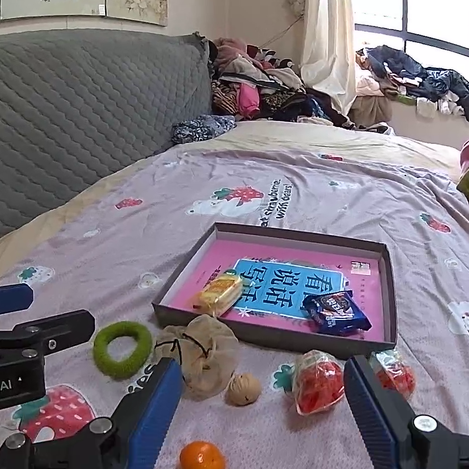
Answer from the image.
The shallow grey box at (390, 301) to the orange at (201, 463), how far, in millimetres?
Roughly 304 millimetres.

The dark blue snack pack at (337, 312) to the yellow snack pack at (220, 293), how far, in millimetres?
Roughly 143 millimetres.

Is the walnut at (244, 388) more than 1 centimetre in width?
yes

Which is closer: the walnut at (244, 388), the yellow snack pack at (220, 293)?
The walnut is nearer the lens.

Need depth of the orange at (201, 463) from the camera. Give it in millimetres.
Roughly 214 millimetres from the viewpoint.

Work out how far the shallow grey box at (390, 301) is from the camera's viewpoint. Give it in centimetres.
Roughly 39.2 centimetres from the viewpoint.

